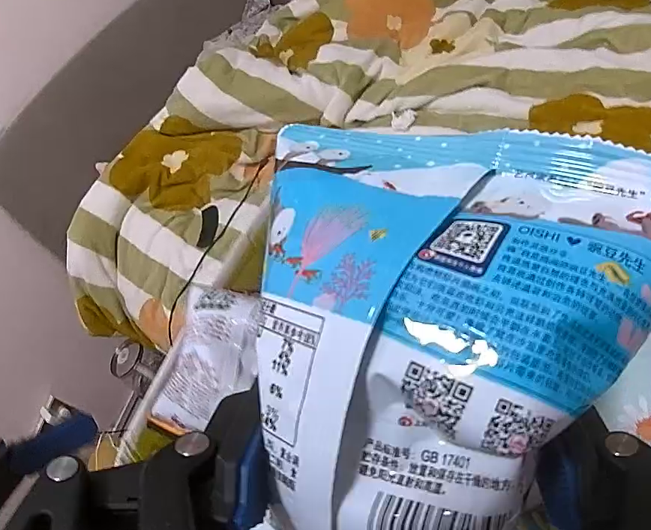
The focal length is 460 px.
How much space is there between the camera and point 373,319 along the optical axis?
7.7cm

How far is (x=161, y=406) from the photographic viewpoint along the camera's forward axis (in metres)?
0.28

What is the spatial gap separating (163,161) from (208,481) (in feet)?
3.33

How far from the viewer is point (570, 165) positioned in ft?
0.26

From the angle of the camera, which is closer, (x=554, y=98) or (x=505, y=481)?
(x=505, y=481)

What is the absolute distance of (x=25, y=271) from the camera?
1121 millimetres

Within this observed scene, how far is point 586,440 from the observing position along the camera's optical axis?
0.07 m

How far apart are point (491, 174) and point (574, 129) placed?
656 millimetres

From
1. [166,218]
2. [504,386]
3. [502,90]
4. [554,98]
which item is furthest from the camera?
[166,218]

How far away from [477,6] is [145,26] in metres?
0.93

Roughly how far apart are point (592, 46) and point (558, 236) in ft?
2.88

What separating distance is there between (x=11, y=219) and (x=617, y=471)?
4.500 feet

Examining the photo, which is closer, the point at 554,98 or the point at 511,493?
the point at 511,493

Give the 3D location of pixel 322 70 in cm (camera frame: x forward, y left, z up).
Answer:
(93.7, 1.7, 41.7)

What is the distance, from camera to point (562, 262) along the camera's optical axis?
6.8 centimetres

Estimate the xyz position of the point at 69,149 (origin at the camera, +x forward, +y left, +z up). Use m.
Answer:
(1.079, 0.705, 0.294)

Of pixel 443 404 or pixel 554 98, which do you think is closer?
pixel 443 404

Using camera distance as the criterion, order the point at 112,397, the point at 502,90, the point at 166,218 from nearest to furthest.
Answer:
the point at 502,90
the point at 166,218
the point at 112,397

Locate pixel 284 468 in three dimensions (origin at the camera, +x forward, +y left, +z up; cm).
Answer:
(8.6, 0.9, -4.0)

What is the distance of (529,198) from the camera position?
0.08 meters

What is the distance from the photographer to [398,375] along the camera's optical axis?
74mm

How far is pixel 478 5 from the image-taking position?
93.9 centimetres

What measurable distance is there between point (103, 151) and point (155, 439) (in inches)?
41.23
